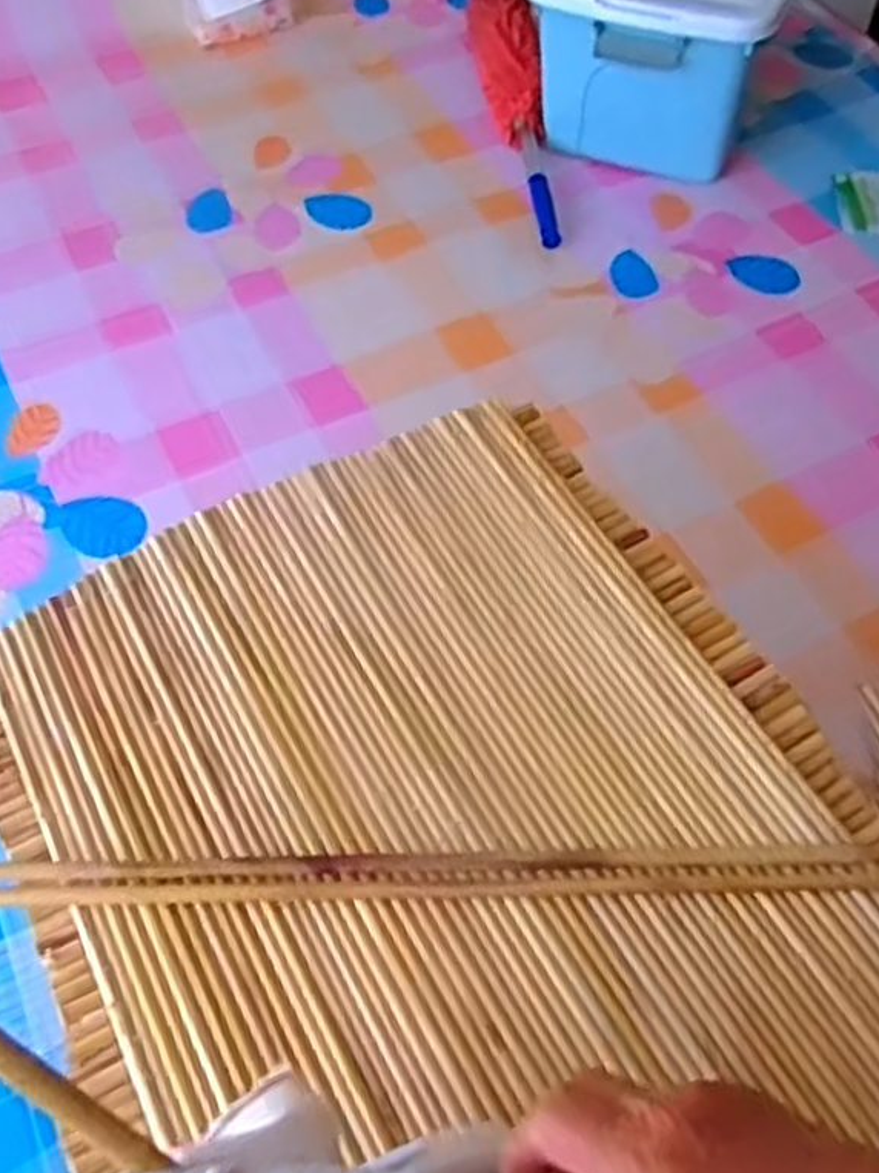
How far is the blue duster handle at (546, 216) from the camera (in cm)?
137.3
